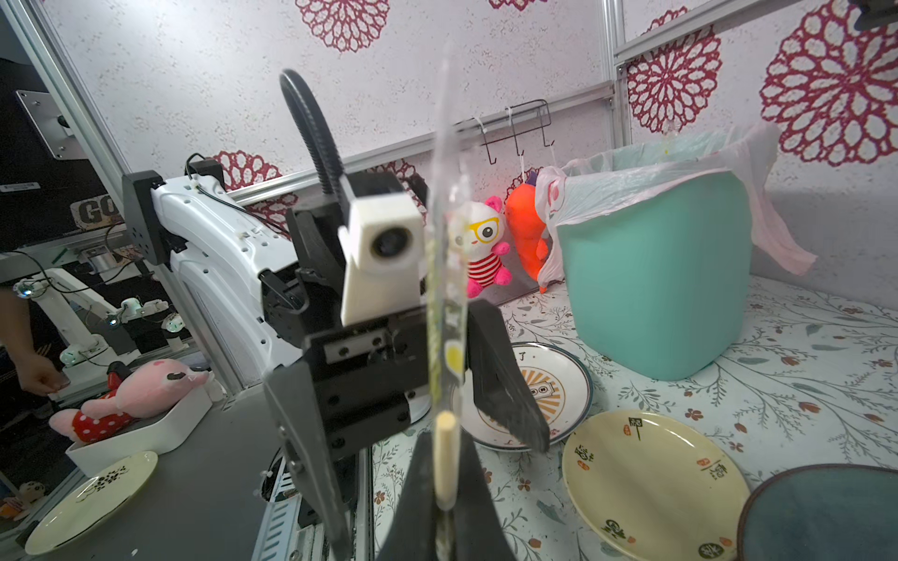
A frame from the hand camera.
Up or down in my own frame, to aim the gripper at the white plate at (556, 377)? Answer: Move the gripper down.
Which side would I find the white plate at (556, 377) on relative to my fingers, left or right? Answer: I'd say right.
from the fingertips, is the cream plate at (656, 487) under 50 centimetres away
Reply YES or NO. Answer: YES
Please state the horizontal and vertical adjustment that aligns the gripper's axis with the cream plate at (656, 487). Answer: Shift 20.3 centimetres right and 22.0 centimetres down.
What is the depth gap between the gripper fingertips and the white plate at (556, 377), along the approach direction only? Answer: Approximately 29.2 centimetres.
